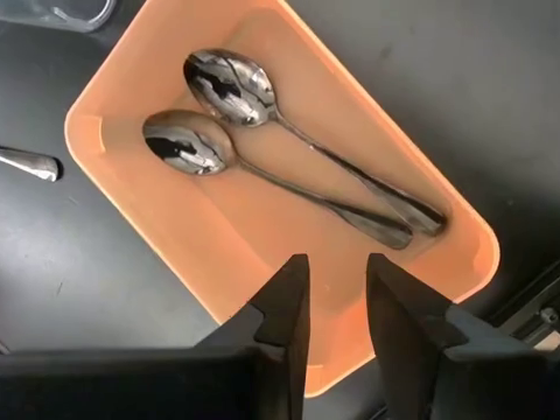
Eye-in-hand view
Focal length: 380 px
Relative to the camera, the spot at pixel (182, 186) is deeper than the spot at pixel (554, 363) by 20 centimetres.
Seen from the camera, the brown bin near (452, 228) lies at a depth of 19 centimetres.
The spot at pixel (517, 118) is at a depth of 18 centimetres.
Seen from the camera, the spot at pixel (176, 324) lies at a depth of 28 centimetres.
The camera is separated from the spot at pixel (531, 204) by 19 centimetres.
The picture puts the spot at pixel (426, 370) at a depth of 7 centimetres.
